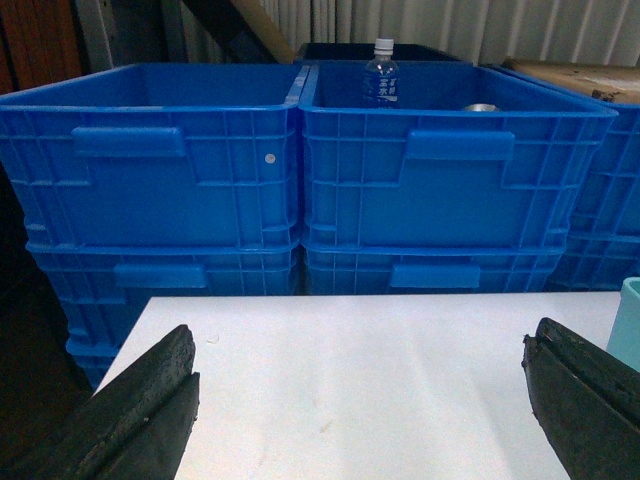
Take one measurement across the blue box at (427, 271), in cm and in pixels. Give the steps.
Real size ~ 29.6 cm
Endpoints: (306, 269), (549, 273)
Apparent size = sqrt((549 - 306)**2 + (273 - 269)**2) = 243 px
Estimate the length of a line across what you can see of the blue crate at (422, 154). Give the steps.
Real size ~ 29.9 cm
Endpoints: (305, 154), (592, 155)
Apparent size = sqrt((592 - 305)**2 + (155 - 154)**2) = 287 px
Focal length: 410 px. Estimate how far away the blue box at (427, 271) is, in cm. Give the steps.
Distance = focal length * real size / apparent size = 410 * 29.6 / 243 = 49.9 cm
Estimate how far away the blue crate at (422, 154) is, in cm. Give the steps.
Distance = focal length * real size / apparent size = 410 * 29.9 / 287 = 42.7 cm
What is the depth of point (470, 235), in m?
0.46
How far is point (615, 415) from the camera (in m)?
0.07
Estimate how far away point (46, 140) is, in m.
0.39
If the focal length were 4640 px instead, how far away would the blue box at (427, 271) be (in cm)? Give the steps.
Distance = focal length * real size / apparent size = 4640 * 29.6 / 243 = 565.2 cm
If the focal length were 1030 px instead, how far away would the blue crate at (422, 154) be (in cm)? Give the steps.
Distance = focal length * real size / apparent size = 1030 * 29.9 / 287 = 107.3 cm
